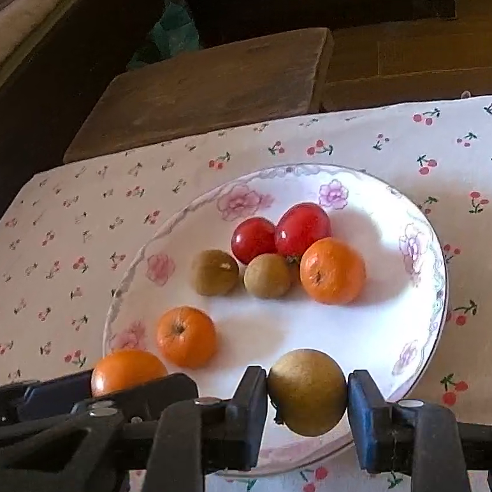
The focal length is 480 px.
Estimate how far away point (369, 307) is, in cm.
24.3
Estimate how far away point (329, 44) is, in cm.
44.9
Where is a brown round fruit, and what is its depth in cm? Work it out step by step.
Location: (306, 391)
Endpoints: (307, 348), (307, 436)
Apparent size = 436 − 348 = 88 px
Physical size ≈ 2.6 cm
Depth = focal length × physical size ÷ apparent size = 480 × 2.6 ÷ 88 = 14.2 cm
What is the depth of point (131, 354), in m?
0.186
